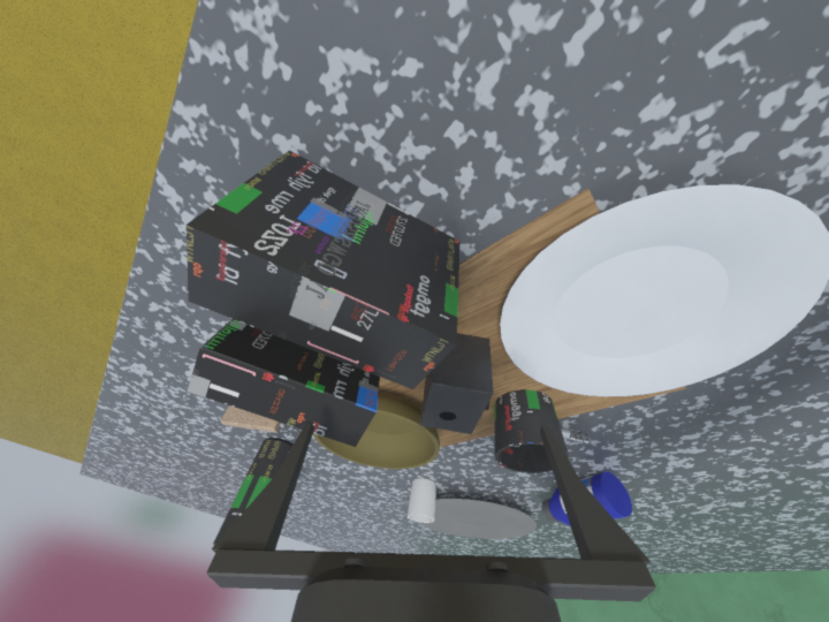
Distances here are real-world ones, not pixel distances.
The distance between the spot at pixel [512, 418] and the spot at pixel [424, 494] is 28 centimetres.
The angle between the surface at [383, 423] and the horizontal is 0°.
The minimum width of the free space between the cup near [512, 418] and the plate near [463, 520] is 23 centimetres.
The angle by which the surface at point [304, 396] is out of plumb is 70°.
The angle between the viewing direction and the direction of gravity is 43°.
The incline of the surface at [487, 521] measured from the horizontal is 1°.
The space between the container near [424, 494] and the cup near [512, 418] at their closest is 23 centimetres.
